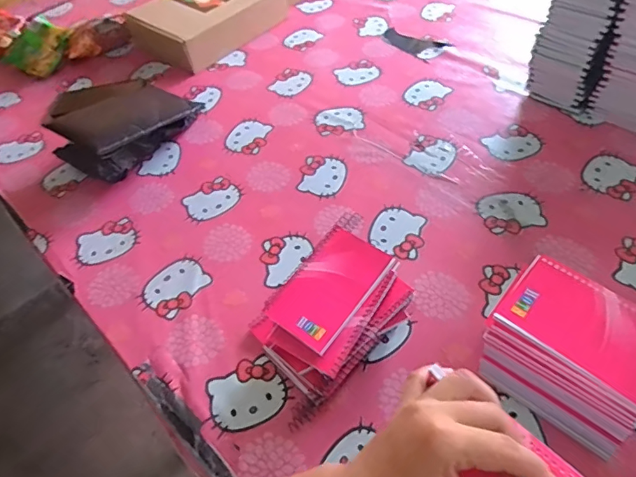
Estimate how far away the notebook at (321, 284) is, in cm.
52.8
